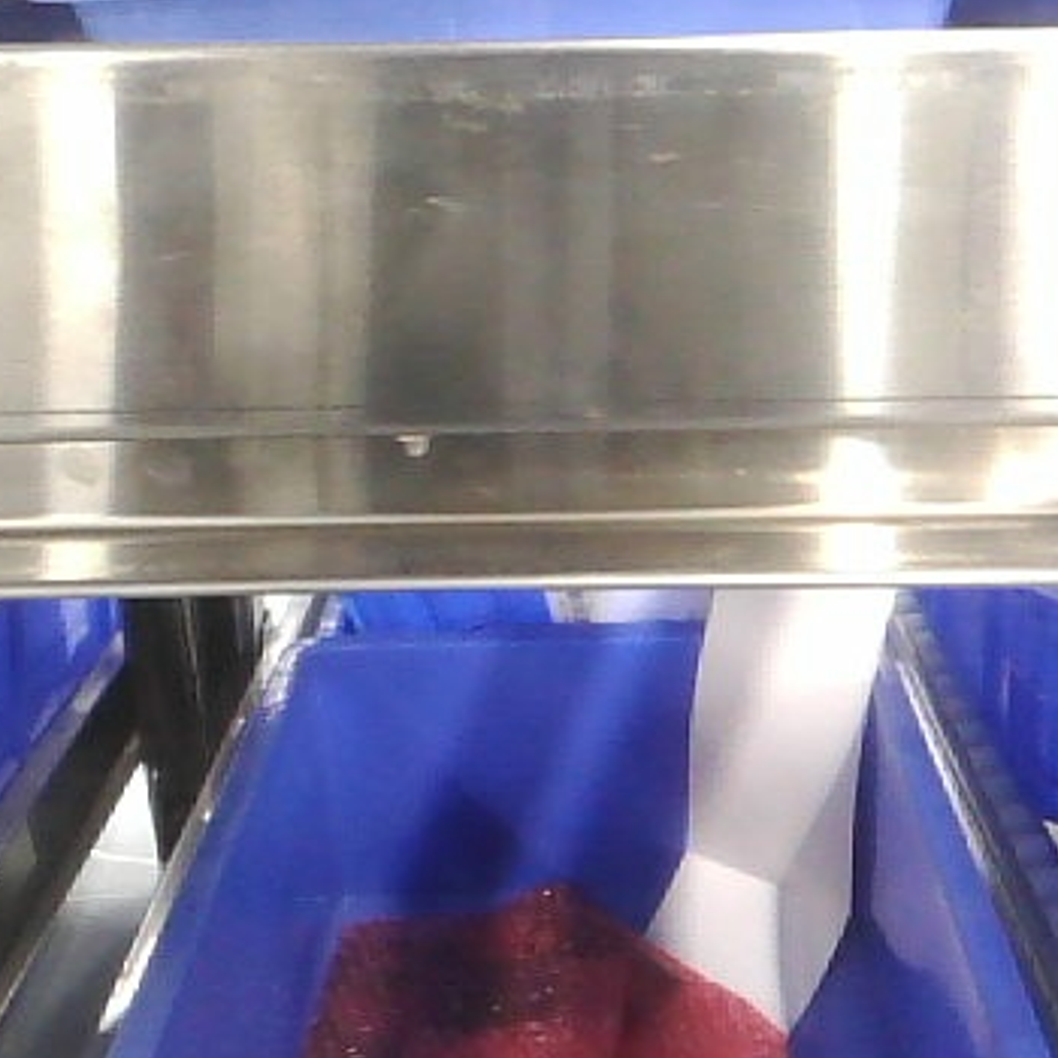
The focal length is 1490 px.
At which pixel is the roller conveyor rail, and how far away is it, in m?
(1014, 850), 0.983 m
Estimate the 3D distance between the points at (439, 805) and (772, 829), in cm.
19.9
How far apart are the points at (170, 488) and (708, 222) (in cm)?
12.4
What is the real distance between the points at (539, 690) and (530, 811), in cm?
7.9
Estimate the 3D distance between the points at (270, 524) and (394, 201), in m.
0.081
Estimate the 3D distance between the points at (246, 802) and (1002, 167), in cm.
58.5
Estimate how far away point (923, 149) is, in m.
0.252
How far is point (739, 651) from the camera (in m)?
0.858
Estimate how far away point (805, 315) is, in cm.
25.9
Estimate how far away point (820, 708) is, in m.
0.828
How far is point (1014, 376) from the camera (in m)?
0.262
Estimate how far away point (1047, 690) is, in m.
0.990
